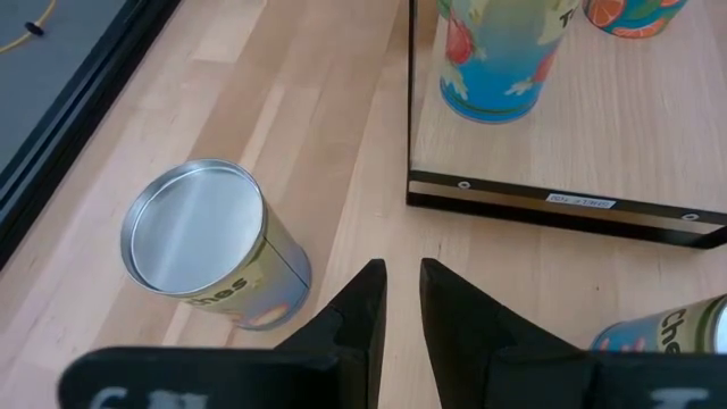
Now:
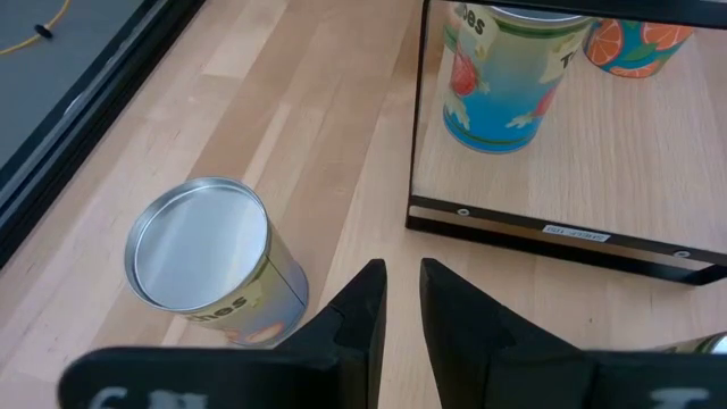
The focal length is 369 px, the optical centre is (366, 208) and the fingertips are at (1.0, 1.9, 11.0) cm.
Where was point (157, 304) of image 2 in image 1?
[156, 289]
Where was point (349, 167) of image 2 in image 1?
[347, 145]
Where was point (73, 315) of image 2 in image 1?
[78, 307]
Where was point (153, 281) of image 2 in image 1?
[151, 266]
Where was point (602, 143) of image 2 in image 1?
[606, 107]
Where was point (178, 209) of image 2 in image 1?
[175, 194]
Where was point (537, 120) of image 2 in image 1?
[538, 86]
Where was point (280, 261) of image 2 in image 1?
[278, 242]
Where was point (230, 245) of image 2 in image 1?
[227, 227]
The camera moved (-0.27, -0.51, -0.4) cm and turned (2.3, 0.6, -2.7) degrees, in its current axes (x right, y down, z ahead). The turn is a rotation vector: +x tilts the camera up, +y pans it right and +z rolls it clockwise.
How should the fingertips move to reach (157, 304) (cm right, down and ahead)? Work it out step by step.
Match in image 1: (156, 289)
Lens distortion: small
Corrected for the turn = (156, 289) rotated by (-2.3, -0.6, 2.7) degrees = (145, 295)
Shift in x = 145 - 157 = -12 px
Pixels from centre = 145 - 366 = -221 px
Depth = (focal length × move right - pixels from centre × move ahead) / shift = (369 × (-0.27) - (-221) × (-0.4)) / (-12) = (-99.63 - 88.4) / (-12) = -188.03 / (-12) = 15.7 cm
Right of the camera = (x - centre x) × depth / focal length = (157 - 366) × 15.7 / 369 = -8.9 cm
Down from the camera = (y - centre y) × depth / focal length = (304 - 208) × 15.7 / 369 = 4.1 cm
From the fingertips = (right, down, depth) - fingertips = (-8.9, 4.1, 15.7) - (1.0, 1.9, 11.0) = (-9.9, 2.2, 4.7) cm
Would the fingertips close on that exact spot? no
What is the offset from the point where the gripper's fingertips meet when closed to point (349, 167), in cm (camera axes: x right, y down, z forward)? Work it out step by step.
Match in image 1: (347, 145)
Lens distortion: small
Corrected for the turn = (347, 145) rotated by (-2.3, -0.6, 2.7) degrees = (346, 159)
Shift in y = 159 - 167 = -8 px, too small to triangulate
Depth by eye ≈ 30.3 cm
Right of the camera = (x - centre x) × depth / focal length = (349 - 366) × 30.3 / 369 = -1.4 cm
Down from the camera = (y - centre y) × depth / focal length = (167 - 208) × 30.3 / 369 = -3.4 cm
From the fingertips = (right, down, depth) - fingertips = (-1.4, -3.4, 30.3) - (1.0, 1.9, 11.0) = (-2.4, -5.3, 19.3) cm
Would the fingertips close on that exact spot? no
